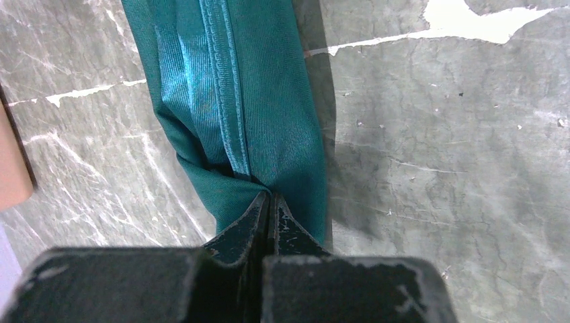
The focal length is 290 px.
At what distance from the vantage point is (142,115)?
0.193 meters

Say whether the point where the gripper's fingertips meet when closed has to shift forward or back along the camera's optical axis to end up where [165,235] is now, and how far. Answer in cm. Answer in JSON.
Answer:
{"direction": "forward", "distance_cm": 7.5}

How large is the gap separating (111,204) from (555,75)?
29.0 centimetres

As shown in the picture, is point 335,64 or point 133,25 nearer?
point 335,64

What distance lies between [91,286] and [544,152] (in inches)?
5.03

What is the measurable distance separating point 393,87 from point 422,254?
2.91 inches

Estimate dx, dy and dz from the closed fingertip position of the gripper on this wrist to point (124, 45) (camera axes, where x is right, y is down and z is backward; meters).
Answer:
(-0.094, -0.092, -0.032)

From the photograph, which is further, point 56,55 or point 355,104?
point 56,55

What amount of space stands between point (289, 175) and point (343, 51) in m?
0.057

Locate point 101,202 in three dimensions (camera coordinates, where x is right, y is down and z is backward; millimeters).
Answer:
(-164, 35, -259)

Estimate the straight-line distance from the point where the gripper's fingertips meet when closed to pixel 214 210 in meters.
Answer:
0.035

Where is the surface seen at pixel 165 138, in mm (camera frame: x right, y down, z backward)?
(-77, -16, -189)

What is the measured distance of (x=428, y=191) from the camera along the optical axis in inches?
4.68

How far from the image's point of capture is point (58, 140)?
0.263 m

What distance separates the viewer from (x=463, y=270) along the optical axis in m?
0.122

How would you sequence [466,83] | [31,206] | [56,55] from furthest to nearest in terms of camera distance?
[31,206], [56,55], [466,83]

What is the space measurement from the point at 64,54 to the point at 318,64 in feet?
0.674

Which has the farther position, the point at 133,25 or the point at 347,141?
the point at 133,25

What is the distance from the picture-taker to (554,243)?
4.06 inches

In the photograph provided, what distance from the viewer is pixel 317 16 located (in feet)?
0.390

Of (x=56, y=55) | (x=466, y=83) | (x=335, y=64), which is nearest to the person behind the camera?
(x=466, y=83)

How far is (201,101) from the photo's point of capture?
0.466 ft

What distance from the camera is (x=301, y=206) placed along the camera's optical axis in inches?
5.31

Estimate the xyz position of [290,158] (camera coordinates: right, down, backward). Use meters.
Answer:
(0.003, -0.002, -0.129)

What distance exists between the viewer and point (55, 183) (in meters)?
0.294

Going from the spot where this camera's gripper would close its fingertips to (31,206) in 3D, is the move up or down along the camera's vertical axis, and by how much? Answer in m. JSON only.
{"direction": "down", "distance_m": 0.035}

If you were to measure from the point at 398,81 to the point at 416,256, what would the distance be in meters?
0.077
